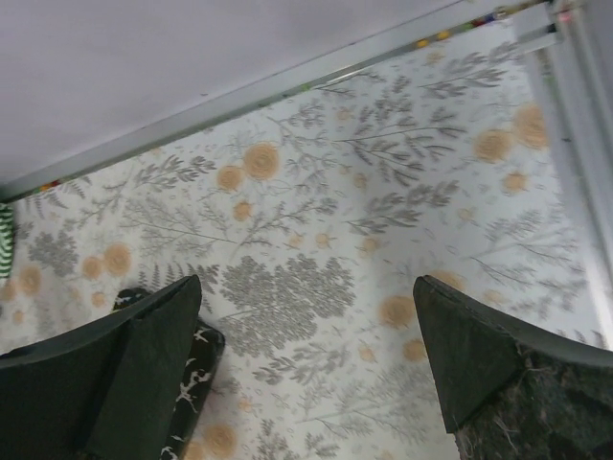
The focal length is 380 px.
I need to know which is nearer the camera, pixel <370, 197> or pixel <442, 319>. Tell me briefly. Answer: Pixel <442, 319>, by the look of it.
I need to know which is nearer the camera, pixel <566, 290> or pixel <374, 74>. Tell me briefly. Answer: Pixel <566, 290>, by the look of it.
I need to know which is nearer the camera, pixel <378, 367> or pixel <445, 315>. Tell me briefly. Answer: Pixel <445, 315>, by the look of it.
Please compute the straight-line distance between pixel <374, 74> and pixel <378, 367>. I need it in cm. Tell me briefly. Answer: Roughly 28 centimetres.
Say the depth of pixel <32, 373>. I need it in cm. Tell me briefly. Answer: Roughly 6 centimetres from the viewpoint.
